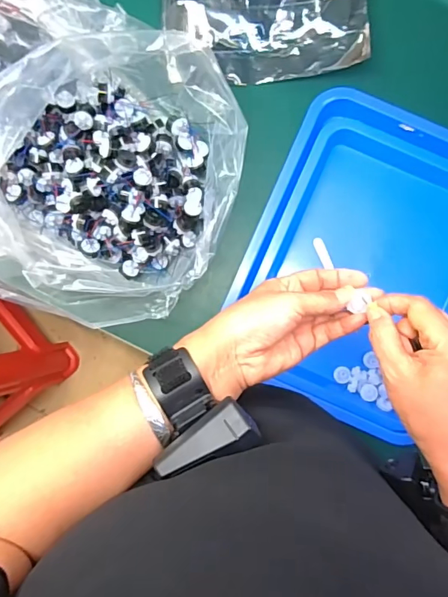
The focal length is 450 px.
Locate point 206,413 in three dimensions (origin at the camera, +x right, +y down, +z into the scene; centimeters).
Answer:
(-1.2, 7.9, 31.0)

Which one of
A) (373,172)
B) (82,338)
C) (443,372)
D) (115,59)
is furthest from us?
(82,338)

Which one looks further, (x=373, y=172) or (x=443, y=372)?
(x=373, y=172)

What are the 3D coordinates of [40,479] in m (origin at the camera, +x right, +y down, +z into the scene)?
(-0.113, 0.112, 0.282)

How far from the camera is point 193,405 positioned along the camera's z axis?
317 mm

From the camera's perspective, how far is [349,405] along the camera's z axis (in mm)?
543

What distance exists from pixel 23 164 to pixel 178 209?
199 mm

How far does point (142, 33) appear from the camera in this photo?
53.9cm

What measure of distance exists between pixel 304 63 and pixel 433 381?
1.480ft

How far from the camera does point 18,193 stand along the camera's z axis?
1.811 ft

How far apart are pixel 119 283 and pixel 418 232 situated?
1.288 feet

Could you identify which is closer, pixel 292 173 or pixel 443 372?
pixel 443 372

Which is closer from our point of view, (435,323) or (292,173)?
(435,323)

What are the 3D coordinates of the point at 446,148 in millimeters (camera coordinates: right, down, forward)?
(283, -190, 565)

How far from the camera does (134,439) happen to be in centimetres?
30.5

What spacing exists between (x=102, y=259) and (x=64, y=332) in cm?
89.0

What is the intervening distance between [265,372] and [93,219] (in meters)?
0.316

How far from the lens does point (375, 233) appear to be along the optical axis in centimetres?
59.3

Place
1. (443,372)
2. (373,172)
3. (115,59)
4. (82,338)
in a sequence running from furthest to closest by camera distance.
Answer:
(82,338), (373,172), (115,59), (443,372)

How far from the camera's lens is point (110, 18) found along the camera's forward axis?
53.3cm

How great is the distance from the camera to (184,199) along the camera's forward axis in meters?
0.565

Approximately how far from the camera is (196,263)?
548mm

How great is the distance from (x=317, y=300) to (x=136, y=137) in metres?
0.323
